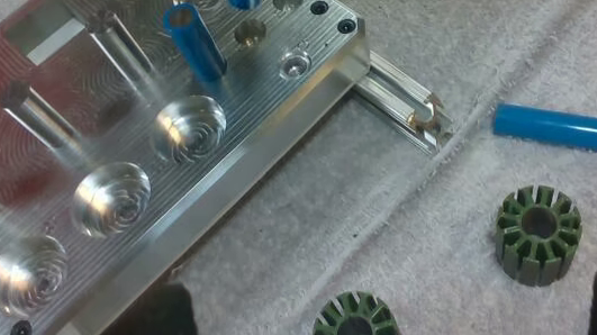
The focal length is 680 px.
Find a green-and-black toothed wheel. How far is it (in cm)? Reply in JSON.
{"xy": [537, 225], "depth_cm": 34.1}
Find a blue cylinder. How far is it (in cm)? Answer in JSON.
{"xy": [525, 123], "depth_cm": 39.2}
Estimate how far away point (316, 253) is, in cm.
38.2
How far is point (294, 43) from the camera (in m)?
0.385
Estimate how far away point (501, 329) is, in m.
0.350
